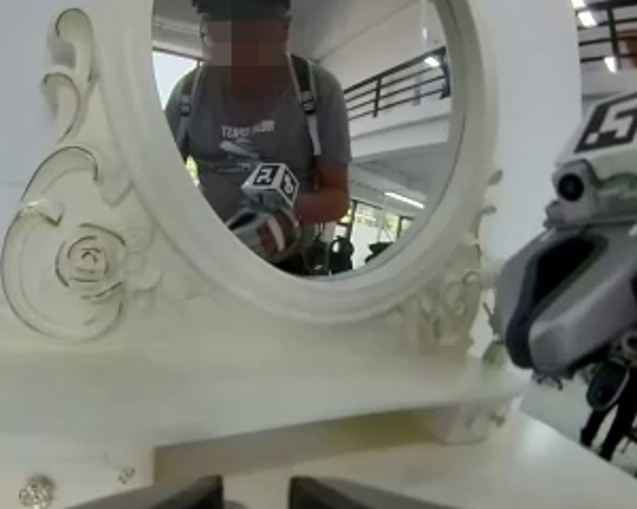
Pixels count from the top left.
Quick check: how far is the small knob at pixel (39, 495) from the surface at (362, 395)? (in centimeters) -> I get 31.9 cm.
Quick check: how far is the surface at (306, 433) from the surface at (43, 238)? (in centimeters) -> I get 37.5 cm.
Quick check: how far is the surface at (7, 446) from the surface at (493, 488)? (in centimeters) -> I get 52.9 cm.
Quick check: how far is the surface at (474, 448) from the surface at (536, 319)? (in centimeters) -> I get 41.9 cm.
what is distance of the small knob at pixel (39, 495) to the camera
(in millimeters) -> 131 mm or so.
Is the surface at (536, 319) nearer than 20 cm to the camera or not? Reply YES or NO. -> YES
